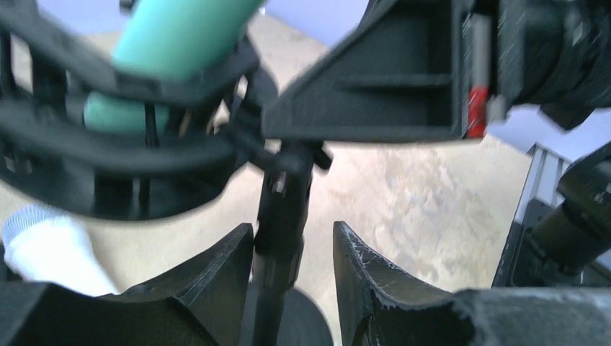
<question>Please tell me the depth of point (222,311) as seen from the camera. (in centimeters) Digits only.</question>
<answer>8.7</answer>
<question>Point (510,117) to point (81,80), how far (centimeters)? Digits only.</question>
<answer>68.6</answer>
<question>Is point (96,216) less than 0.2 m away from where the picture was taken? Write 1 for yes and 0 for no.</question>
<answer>1</answer>
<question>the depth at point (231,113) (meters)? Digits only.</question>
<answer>0.126</answer>
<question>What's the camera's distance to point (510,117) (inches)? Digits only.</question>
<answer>23.4</answer>
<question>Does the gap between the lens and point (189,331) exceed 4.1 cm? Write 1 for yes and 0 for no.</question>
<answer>1</answer>
